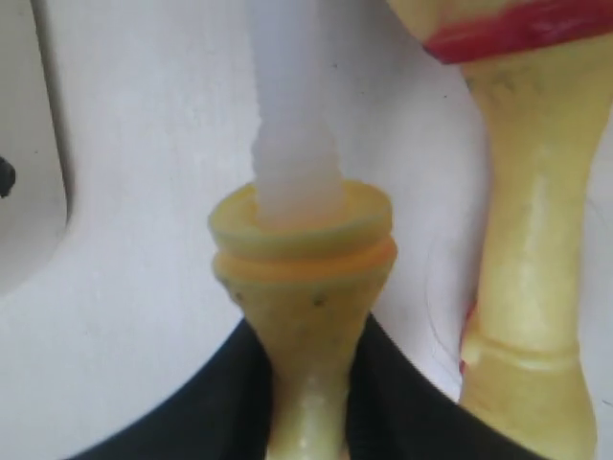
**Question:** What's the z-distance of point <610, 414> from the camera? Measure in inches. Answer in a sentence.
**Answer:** In camera coordinates, point <610, 414> has a depth of 7.2 inches.

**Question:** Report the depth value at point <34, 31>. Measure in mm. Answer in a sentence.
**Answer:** The depth of point <34, 31> is 172 millimeters.

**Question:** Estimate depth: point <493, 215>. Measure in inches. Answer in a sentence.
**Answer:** From the viewpoint of this photo, point <493, 215> is 5.2 inches away.

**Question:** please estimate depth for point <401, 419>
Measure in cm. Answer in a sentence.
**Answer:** The distance from the camera to point <401, 419> is 6.9 centimeters.

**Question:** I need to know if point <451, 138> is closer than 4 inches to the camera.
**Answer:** no

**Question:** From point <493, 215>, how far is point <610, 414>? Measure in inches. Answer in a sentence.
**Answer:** distance from point <493, 215> to point <610, 414> is roughly 4.4 inches

